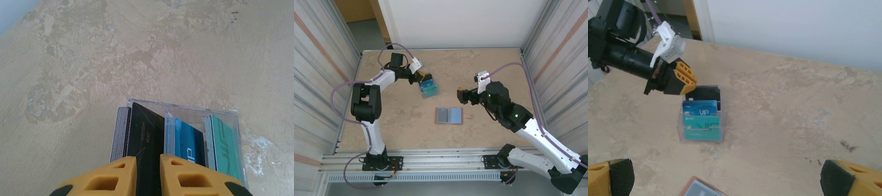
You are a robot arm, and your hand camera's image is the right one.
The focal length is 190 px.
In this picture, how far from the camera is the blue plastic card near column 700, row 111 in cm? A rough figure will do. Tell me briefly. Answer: Estimated at 46cm.
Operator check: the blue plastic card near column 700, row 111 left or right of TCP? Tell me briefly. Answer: Hmm, left.
